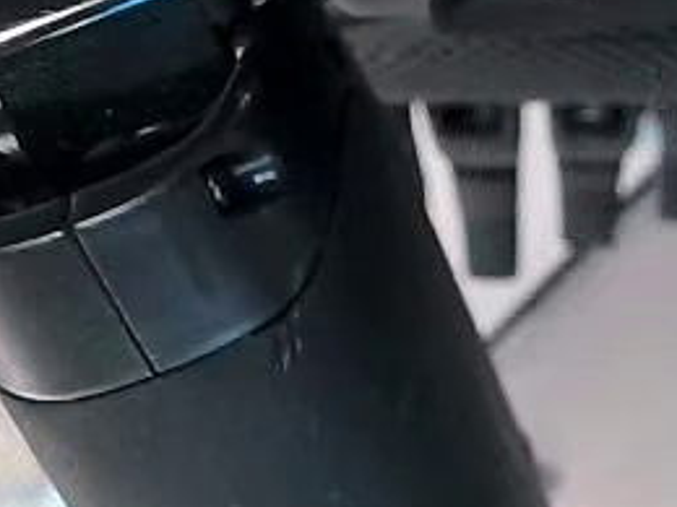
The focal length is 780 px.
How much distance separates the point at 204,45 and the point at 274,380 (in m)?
0.024

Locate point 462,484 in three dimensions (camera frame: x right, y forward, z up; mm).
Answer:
(10, 65, -20)

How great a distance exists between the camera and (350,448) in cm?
6.3

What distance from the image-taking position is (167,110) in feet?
0.199

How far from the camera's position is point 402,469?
2.52 inches

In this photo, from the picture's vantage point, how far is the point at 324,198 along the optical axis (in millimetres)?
62

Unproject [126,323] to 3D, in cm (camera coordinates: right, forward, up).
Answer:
(-1.4, 5.9, -0.5)

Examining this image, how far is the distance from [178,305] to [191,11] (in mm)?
20

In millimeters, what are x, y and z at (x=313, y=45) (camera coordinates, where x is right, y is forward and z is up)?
(-2, 66, 16)

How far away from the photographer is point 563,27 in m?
0.067

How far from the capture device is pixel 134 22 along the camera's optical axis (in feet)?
0.195

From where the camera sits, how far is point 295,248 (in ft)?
0.198

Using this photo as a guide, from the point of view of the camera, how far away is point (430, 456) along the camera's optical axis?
0.213 feet

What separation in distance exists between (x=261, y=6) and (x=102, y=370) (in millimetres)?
29

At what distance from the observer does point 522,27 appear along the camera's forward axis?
67mm
